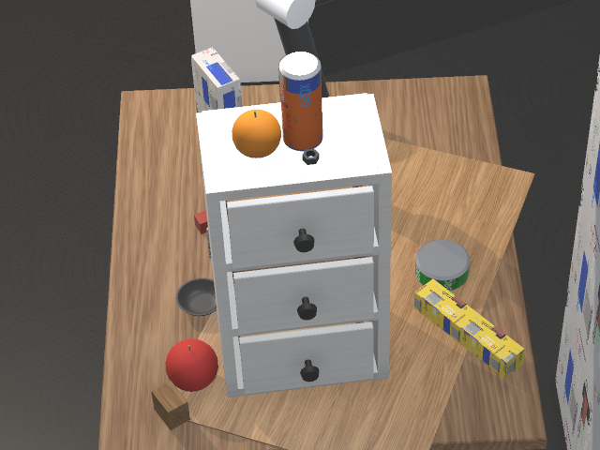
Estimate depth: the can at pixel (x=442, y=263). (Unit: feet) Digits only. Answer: 8.4
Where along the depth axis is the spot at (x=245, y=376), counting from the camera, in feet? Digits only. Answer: 7.8
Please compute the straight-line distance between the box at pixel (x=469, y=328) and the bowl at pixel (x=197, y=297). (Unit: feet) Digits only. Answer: 1.4
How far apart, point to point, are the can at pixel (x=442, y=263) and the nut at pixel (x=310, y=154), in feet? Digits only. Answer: 1.6
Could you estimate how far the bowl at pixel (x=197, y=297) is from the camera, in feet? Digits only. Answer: 8.4
